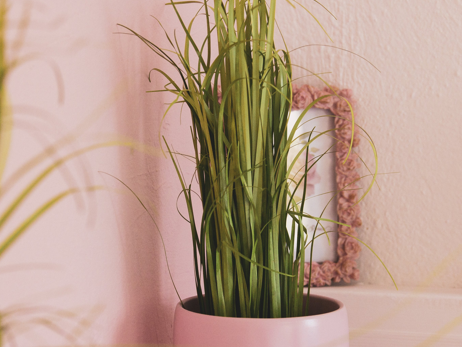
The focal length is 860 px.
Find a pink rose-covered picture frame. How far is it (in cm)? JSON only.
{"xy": [342, 184], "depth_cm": 80.3}
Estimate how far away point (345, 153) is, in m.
0.81
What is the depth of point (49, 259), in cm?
56.5
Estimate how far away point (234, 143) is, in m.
0.62
